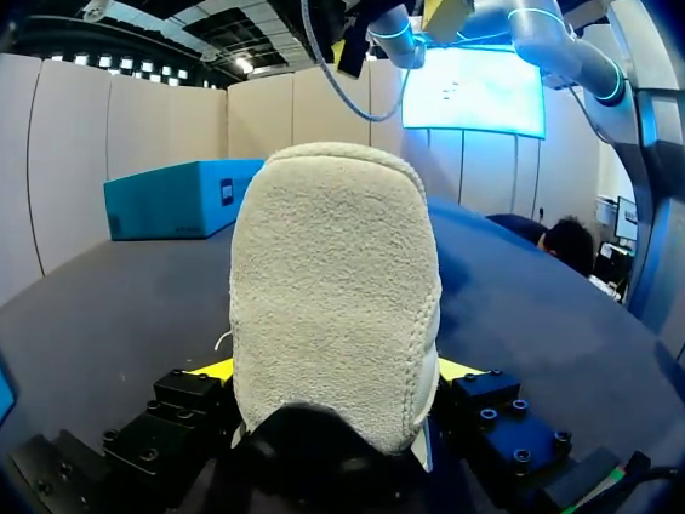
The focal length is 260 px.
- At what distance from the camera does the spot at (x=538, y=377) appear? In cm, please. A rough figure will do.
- approximately 13 cm
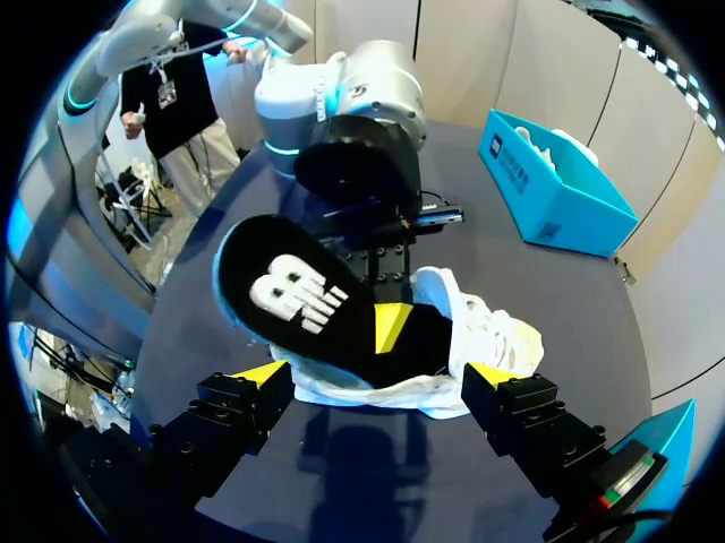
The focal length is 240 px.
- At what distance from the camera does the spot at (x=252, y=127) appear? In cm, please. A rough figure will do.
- approximately 160 cm
